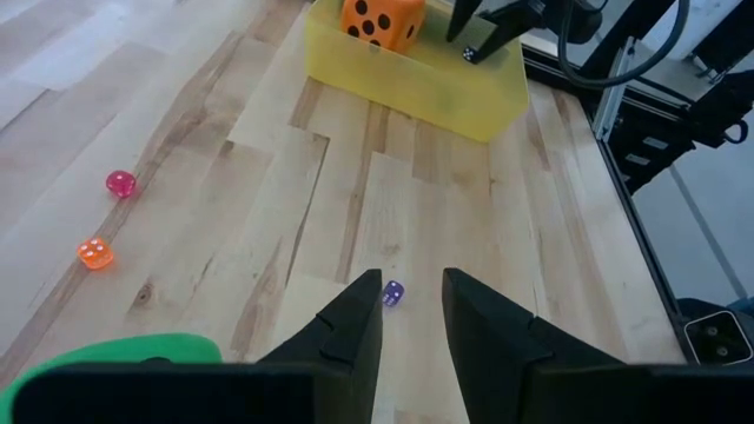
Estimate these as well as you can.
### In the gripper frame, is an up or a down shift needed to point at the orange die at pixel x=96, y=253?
down

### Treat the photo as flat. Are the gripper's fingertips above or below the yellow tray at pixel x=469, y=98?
below

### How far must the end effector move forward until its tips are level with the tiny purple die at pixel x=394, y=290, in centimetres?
approximately 15.1 centimetres

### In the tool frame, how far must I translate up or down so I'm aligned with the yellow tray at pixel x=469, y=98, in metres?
up by 0.034 metres

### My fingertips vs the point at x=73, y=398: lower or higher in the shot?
higher

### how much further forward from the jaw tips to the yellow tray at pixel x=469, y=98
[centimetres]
approximately 33.3 centimetres

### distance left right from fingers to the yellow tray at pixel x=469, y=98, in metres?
right by 0.084 metres

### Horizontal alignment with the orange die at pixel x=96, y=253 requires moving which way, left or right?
left

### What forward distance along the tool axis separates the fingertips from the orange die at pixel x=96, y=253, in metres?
approximately 0.116 metres

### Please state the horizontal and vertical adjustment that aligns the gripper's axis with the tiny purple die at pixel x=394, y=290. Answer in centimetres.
left by 0.1 centimetres, then down by 9.3 centimetres

